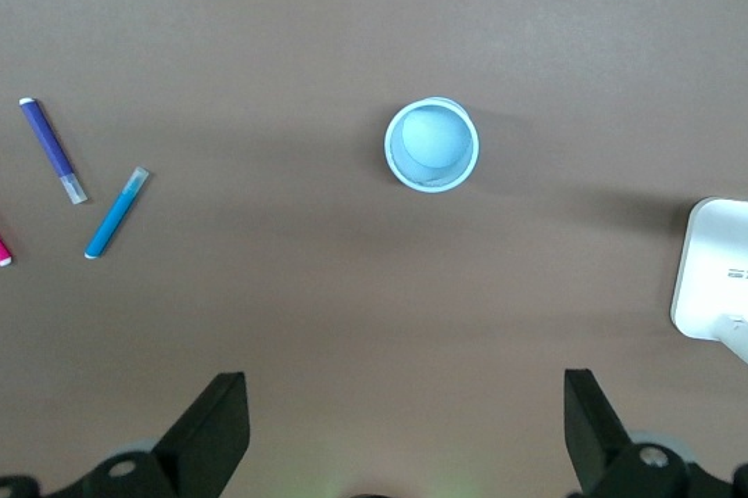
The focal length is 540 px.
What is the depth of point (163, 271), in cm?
65.8
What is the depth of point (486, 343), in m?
0.655
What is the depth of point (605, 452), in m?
0.112
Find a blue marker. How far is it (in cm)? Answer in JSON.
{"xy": [114, 212], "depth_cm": 63.4}
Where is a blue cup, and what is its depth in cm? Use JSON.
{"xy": [432, 143], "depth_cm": 60.4}
